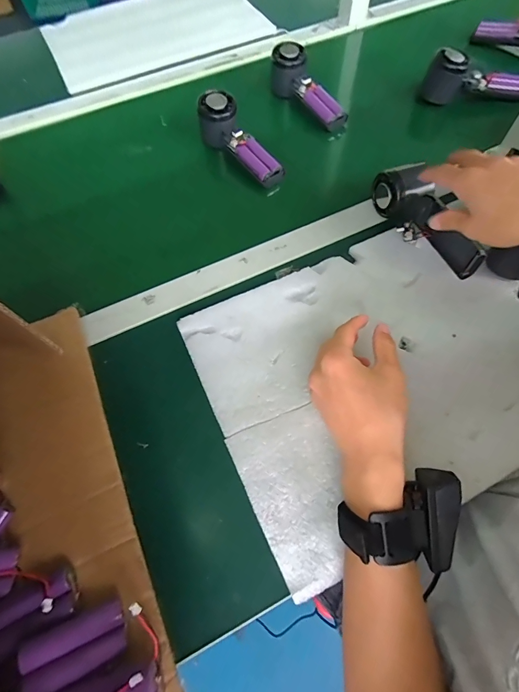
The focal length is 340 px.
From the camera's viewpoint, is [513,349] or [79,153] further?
[79,153]

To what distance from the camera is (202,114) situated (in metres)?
0.48

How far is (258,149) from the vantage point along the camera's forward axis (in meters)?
0.48

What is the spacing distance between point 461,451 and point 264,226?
0.46m

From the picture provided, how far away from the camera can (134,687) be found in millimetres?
222

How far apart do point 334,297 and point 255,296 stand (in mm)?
90

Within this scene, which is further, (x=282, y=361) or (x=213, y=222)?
(x=213, y=222)

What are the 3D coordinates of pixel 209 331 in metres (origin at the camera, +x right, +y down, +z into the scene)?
(-0.055, -0.016, 0.367)

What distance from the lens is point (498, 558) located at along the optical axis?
0.25 meters

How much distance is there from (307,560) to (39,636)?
0.20 meters

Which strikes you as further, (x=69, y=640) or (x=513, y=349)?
(x=513, y=349)

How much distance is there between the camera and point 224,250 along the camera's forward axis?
63.8cm

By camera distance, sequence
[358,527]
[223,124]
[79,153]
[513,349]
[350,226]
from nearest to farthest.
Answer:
[358,527]
[513,349]
[350,226]
[223,124]
[79,153]

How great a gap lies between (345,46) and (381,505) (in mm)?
829

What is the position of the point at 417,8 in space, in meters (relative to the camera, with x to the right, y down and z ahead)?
(0.326, -0.695, 0.700)

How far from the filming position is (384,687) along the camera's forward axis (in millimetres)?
219

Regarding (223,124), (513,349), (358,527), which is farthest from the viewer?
(223,124)

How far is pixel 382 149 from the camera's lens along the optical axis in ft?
1.94

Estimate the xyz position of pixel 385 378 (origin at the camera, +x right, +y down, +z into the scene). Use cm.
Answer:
(10.1, 2.6, 27.2)

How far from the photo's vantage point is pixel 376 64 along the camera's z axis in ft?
2.29

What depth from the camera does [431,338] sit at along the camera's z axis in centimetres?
36.2

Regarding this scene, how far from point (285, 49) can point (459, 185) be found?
0.40 meters

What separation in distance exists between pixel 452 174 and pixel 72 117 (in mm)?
583
